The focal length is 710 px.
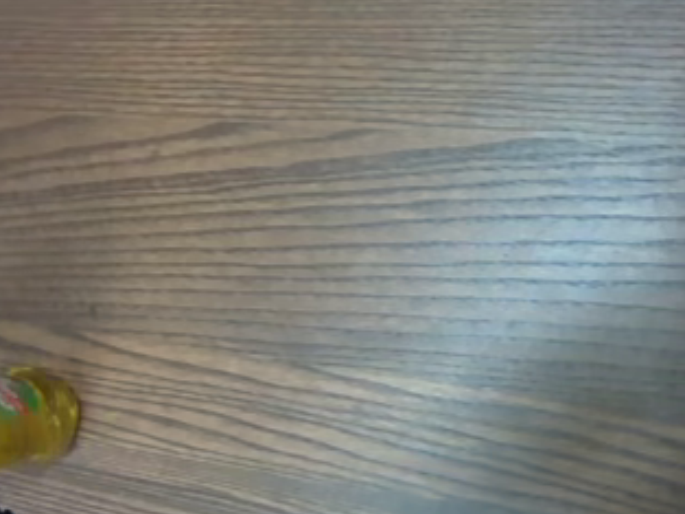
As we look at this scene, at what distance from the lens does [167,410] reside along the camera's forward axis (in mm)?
378

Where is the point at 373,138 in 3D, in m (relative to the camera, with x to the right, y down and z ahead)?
(0.016, -0.058, 0.354)

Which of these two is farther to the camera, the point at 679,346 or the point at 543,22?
the point at 543,22

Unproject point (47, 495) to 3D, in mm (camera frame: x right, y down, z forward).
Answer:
(-162, 132, 397)

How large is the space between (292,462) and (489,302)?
12.6 centimetres

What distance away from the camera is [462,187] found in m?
0.338

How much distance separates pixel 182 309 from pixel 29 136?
141 mm

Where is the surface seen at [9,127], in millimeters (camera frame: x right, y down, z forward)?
(-191, -74, 426)

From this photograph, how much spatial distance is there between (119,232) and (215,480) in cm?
14.3

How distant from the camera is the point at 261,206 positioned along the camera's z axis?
1.215 feet

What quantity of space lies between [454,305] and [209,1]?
0.691 feet

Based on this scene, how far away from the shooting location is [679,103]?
310 millimetres

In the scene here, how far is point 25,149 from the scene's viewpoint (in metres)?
0.421

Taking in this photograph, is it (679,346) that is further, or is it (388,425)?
(388,425)

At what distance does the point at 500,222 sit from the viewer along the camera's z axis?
0.331 m

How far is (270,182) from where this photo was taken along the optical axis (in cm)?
37.0

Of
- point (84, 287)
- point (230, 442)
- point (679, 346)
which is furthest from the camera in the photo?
point (84, 287)

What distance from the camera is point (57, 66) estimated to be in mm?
419

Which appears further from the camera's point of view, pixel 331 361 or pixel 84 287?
pixel 84 287

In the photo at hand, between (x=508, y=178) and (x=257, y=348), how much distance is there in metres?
0.151

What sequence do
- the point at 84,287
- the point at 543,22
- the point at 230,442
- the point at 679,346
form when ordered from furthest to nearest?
the point at 84,287
the point at 230,442
the point at 543,22
the point at 679,346

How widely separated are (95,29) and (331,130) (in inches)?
6.16

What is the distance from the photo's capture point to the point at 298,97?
1.211 feet
